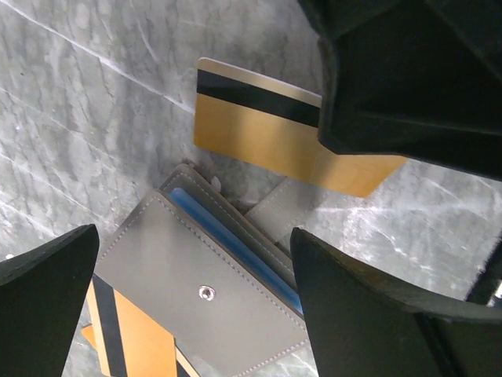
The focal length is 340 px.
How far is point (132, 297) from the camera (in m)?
0.184
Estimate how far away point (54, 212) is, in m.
0.193
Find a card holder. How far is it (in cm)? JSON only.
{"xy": [163, 261], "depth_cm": 16.9}
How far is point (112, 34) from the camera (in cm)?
15.2
